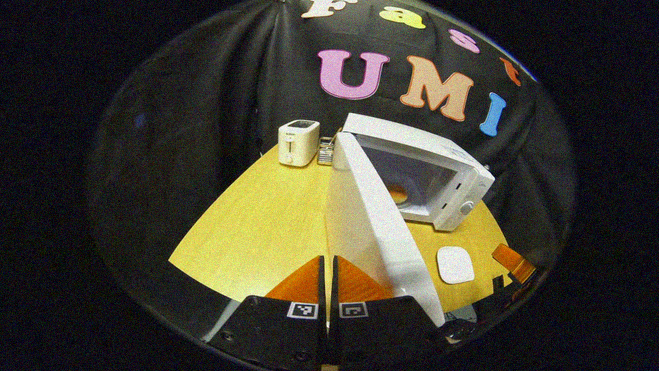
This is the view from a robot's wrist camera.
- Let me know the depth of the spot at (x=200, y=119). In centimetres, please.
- 38.2 cm
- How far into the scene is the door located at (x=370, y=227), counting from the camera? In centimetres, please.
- 12.9 cm
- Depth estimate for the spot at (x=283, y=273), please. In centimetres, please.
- 26.6 cm
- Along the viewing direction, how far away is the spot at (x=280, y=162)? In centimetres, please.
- 60.0 cm
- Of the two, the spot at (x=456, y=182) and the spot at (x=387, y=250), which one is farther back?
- the spot at (x=456, y=182)
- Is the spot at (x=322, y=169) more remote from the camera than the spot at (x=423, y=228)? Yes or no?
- yes
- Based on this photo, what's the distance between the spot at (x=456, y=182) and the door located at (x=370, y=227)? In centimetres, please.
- 32.3 cm
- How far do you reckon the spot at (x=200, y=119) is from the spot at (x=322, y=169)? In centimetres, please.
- 50.6 cm
